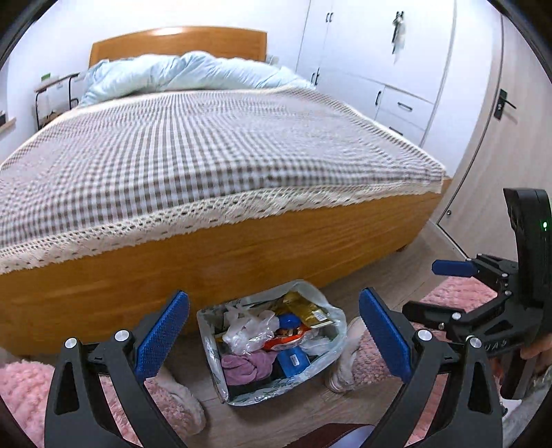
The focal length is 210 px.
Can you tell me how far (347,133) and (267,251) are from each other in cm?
41.1

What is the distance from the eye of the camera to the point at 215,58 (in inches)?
31.36

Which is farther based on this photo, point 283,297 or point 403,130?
point 403,130

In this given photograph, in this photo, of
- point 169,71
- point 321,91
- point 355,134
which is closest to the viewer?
point 355,134

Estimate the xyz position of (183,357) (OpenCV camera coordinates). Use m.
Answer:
(-0.234, 0.326, 0.447)

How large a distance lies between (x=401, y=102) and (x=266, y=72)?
3.016ft

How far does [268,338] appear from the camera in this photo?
0.34m

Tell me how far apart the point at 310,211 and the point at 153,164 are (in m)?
0.23

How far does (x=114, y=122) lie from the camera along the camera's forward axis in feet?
1.26

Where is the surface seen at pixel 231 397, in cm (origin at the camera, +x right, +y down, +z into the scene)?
(-7.7, 30.6, 30.0)

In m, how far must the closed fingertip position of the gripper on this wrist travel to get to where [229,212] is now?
0.14

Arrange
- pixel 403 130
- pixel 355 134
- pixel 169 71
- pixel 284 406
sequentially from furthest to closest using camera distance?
1. pixel 403 130
2. pixel 169 71
3. pixel 355 134
4. pixel 284 406

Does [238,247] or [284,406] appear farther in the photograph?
[284,406]

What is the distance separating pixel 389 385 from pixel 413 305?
1.775ft

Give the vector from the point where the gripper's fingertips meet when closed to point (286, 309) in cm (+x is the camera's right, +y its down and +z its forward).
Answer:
(2.7, 12.8, 29.3)

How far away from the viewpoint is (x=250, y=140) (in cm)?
31.1

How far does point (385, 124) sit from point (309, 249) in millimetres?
1385

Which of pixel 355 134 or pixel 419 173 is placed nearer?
pixel 419 173

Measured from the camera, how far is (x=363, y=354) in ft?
1.21

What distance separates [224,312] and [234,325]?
46 mm

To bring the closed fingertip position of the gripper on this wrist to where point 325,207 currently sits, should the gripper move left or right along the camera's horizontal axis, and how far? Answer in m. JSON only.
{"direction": "right", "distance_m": 0.082}

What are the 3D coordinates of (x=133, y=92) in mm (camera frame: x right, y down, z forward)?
(-825, -826, 849)

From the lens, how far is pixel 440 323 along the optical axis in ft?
0.33

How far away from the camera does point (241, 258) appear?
31.7 centimetres

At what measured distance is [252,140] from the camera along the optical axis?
1.023 feet

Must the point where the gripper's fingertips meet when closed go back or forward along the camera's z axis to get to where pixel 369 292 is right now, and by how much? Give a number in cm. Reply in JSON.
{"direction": "back", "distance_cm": 2.9}

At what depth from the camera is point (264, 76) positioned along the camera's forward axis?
90.3cm
